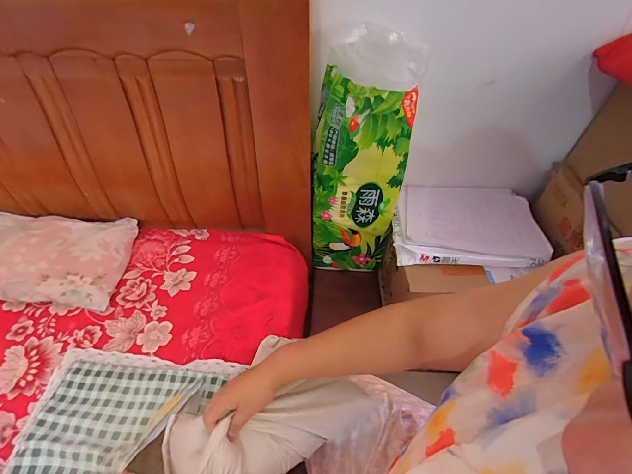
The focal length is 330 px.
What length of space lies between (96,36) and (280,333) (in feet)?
2.12

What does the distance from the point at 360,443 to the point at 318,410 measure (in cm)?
10.4

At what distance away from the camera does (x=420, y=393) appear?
859mm

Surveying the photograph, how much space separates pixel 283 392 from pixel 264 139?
477 mm

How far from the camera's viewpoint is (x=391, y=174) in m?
0.70

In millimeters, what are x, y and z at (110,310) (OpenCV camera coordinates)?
(-463, 165, 742)

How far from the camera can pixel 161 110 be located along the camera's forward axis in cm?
65.4

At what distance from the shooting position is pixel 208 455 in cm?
46.7

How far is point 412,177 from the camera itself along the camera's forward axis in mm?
847

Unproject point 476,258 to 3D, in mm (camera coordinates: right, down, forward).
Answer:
(344, 46, 706)

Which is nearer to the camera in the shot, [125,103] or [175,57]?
[175,57]

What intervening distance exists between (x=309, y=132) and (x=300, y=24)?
0.600 feet

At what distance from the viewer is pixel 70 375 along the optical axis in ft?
2.10

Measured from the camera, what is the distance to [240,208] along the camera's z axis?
2.645ft

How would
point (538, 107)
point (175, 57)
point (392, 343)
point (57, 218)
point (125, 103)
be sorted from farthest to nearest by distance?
point (57, 218)
point (538, 107)
point (125, 103)
point (175, 57)
point (392, 343)

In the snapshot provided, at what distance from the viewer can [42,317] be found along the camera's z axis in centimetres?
73.0

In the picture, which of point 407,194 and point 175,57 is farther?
point 407,194

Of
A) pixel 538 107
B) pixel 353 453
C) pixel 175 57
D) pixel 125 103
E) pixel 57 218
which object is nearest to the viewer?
pixel 353 453

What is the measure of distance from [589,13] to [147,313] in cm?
100.4

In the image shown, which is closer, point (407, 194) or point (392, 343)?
point (392, 343)

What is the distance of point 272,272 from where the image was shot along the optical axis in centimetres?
79.6

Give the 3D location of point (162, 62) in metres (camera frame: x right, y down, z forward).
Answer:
(-0.275, -0.314, 0.591)

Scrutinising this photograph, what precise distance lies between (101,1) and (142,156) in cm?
29.0
